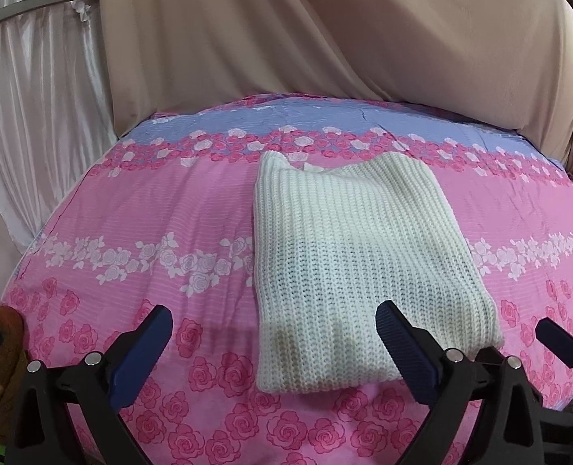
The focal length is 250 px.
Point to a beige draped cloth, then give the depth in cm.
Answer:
(313, 33), 46.2 cm

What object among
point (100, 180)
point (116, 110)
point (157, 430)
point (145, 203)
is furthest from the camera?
point (116, 110)

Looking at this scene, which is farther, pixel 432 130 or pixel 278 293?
pixel 432 130

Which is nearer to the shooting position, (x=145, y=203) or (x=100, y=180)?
(x=145, y=203)

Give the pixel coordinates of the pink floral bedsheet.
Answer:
(143, 219)

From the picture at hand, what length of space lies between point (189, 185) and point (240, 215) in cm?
11.1

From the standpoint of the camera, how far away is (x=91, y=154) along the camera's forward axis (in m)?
0.455

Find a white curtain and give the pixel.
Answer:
(29,110)

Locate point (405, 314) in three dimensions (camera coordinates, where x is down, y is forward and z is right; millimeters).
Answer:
(63, 171, 93)

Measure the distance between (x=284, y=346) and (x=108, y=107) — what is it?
0.684 meters

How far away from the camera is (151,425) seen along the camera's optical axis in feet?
0.475

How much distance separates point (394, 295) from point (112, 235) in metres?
0.360

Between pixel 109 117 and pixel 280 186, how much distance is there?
576mm

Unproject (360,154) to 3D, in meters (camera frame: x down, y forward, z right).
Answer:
(-0.137, 0.415, 0.133)

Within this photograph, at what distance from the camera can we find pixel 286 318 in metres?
0.171

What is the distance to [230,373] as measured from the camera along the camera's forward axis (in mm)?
185

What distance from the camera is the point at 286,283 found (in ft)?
0.591

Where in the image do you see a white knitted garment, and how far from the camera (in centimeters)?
(358, 268), 18.5 centimeters

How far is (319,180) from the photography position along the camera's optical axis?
0.809 feet

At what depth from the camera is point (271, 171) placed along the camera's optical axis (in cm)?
26.5

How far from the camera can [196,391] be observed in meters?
0.173
